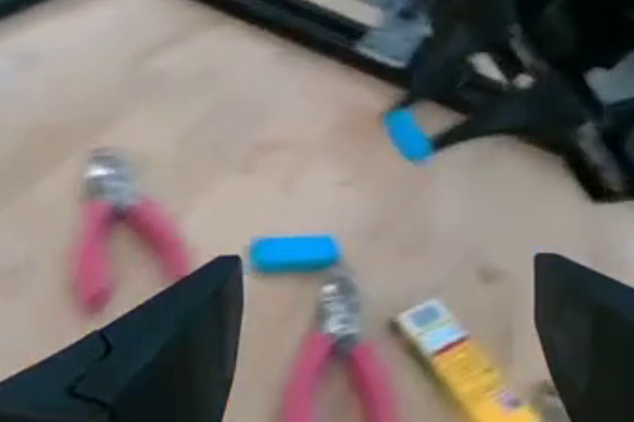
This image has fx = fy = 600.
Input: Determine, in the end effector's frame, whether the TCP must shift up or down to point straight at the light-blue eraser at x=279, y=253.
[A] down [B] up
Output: [A]
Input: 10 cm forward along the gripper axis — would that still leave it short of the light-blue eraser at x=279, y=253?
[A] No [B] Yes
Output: [B]
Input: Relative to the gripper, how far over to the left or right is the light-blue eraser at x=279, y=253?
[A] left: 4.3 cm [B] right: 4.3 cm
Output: [A]
